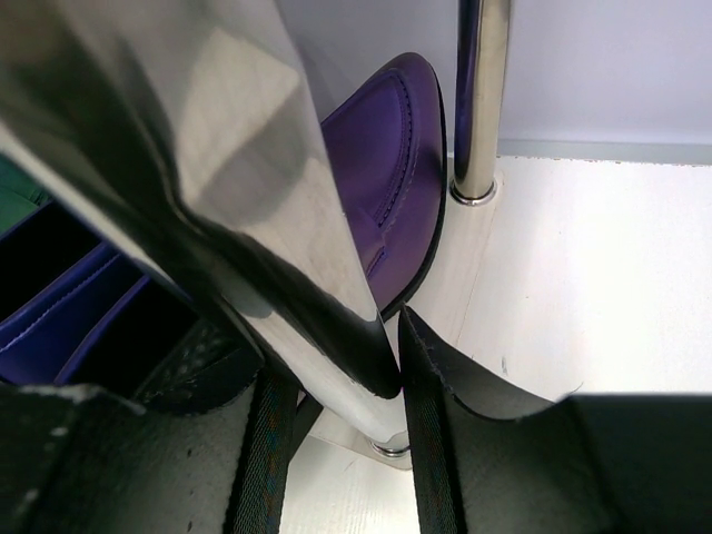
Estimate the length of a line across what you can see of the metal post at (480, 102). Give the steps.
True size ≈ 2.2 cm
Edges: (456, 101), (501, 103)
Apparent size = √((501 - 456)² + (103 - 101)²) = 45 px
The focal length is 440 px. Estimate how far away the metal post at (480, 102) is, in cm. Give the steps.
Distance from the camera = focal length · true size / apparent size = 440 · 2.2 / 45 = 21.5 cm
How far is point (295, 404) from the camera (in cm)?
12.7
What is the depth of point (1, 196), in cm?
26.0
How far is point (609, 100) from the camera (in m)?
0.35
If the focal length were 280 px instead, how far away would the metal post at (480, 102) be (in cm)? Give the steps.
Distance from the camera = focal length · true size / apparent size = 280 · 2.2 / 45 = 13.7 cm
